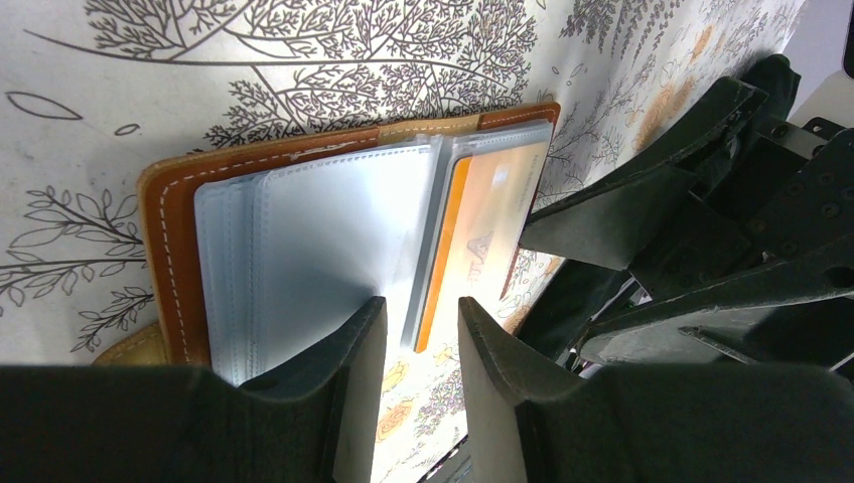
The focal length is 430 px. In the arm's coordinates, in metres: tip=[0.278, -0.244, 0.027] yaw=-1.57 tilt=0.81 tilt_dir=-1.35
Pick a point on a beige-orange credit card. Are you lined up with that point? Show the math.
Beige-orange credit card: pixel (496, 176)
Spot straight below the gripper: (403, 286)
Offset right in the picture ~ 0.042 m
Offset up in the picture ~ 0.030 m
Picture right, in the arm's axes = (cos(yaw), sin(yaw)) = (cos(-1.57), sin(-1.57)) = (0.001, -1.000)
Picture up, in the arm's axes = (-sin(yaw), cos(yaw)) = (1.000, 0.001)
Move = offset right * picture right + offset up * picture up = 0.042 * (0.001, -1.000) + 0.030 * (1.000, 0.001) = (0.030, -0.042) m
Goal = tip + move = (0.278, -0.244) + (0.030, -0.042) = (0.308, -0.286) m
Distance to move = sqrt(0.030**2 + (-0.042)**2) = 0.052 m
Lined up (within 0.02 m)? 0.052 >= 0.02, so no
